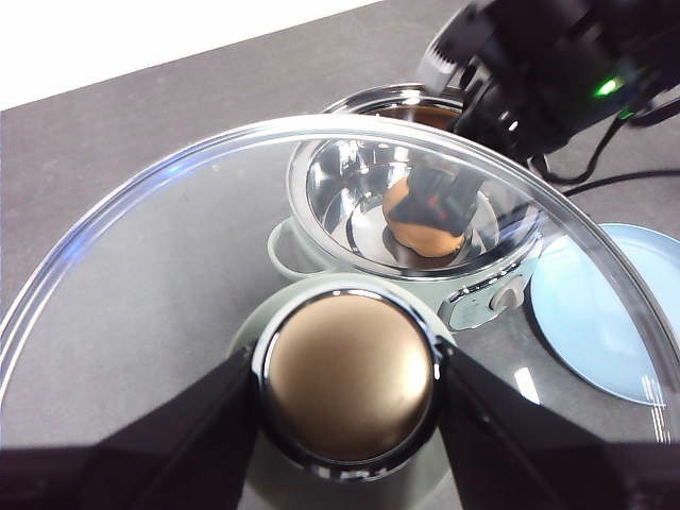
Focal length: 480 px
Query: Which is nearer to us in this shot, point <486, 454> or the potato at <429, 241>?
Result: point <486, 454>
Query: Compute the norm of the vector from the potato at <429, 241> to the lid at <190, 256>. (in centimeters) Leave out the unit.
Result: 30.3
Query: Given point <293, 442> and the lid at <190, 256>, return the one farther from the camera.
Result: lid at <190, 256>
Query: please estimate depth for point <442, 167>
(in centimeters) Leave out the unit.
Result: 19.0
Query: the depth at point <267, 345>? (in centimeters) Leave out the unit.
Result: 11.1
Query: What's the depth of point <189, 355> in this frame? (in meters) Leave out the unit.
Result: 0.505
